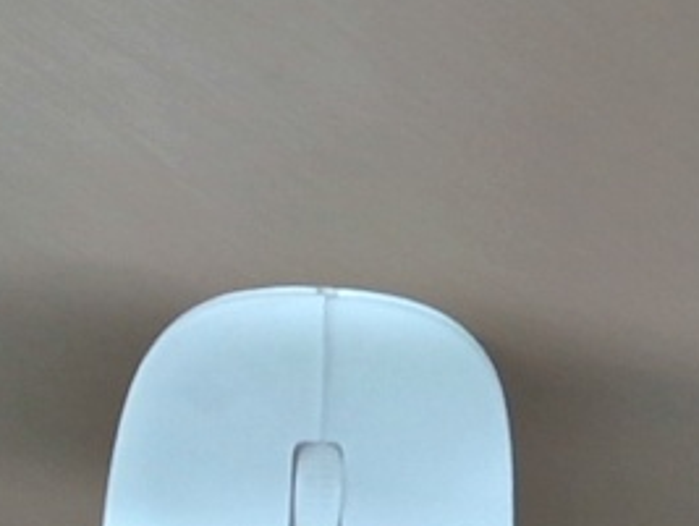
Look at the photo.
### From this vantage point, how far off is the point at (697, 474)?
I'd estimate 0.204 meters.

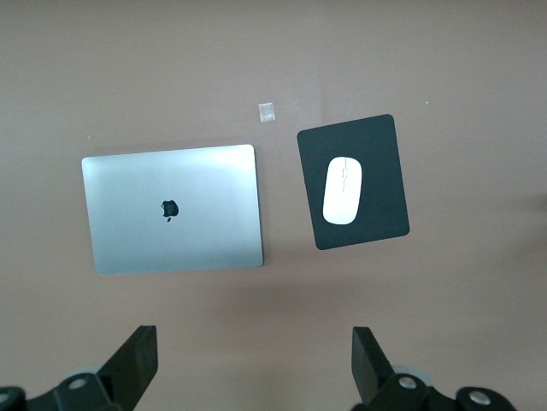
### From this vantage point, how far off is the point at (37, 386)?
I'd estimate 0.640 meters.

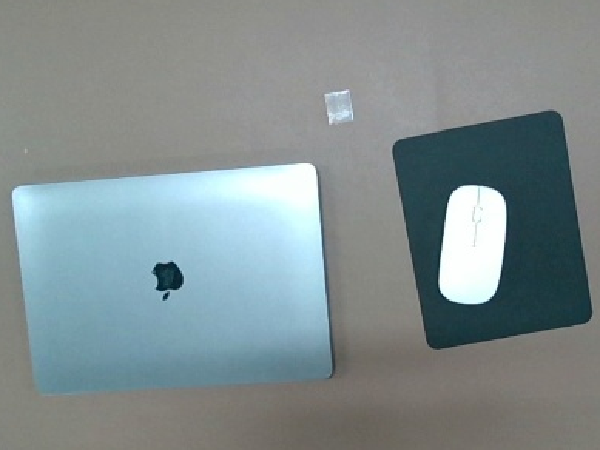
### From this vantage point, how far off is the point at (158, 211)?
I'd estimate 0.596 meters.

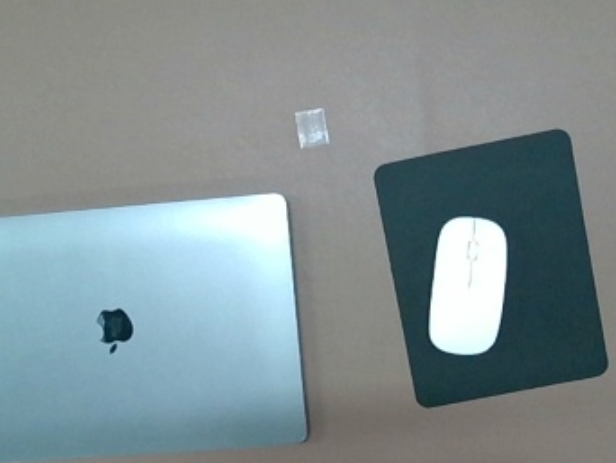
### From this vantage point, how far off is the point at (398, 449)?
I'd estimate 0.578 meters.

